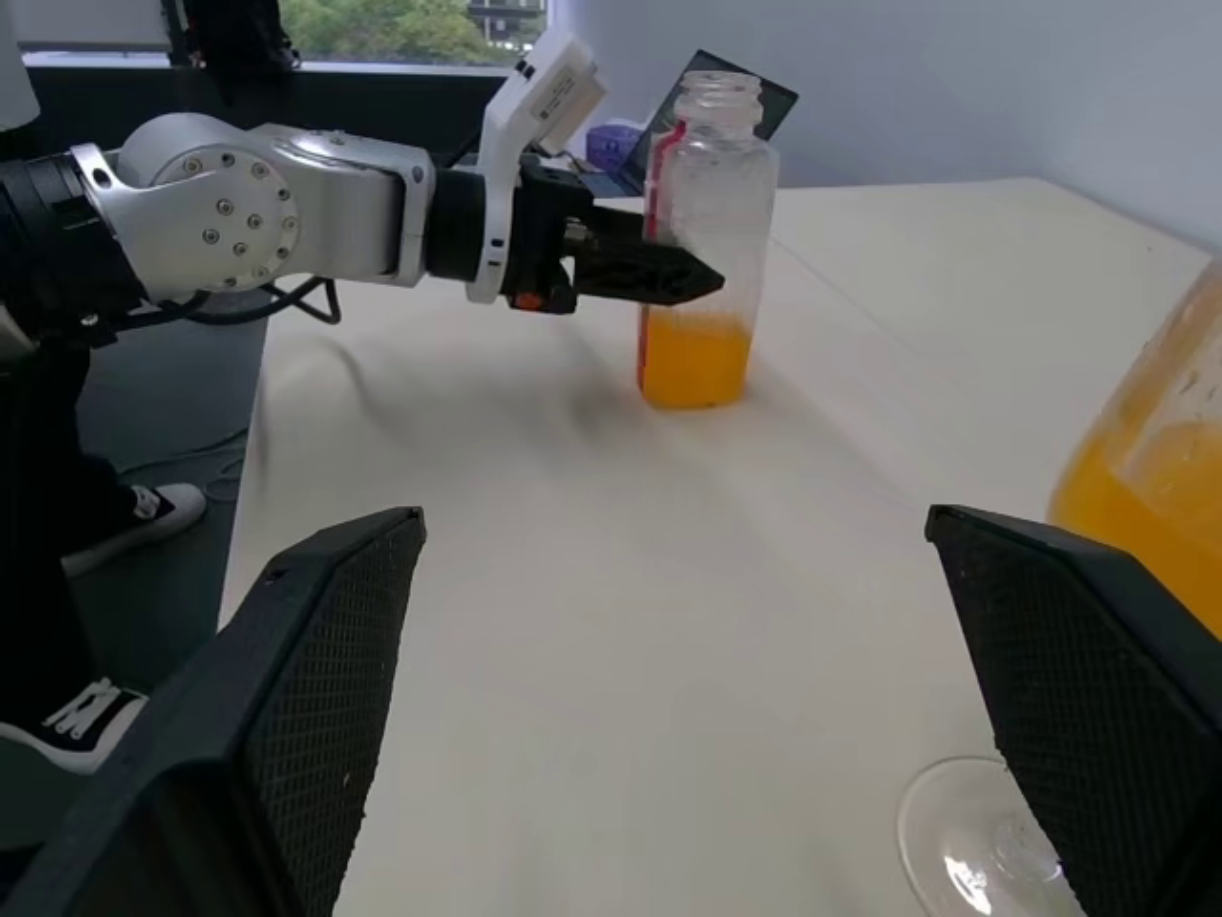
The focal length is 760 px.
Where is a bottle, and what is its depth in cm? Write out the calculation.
Location: (711, 190)
Endpoints: (683, 408), (725, 72)
Apparent size = sqrt((725 - 683)^2 + (408 - 72)^2) = 339 px
Physical size ≈ 16.2 cm
Distance from the camera = focal length * physical size / apparent size = 760 * 16.2 / 339 = 36.3 cm
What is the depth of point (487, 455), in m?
0.363
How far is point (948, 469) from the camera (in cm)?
37.4
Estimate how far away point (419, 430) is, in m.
0.378
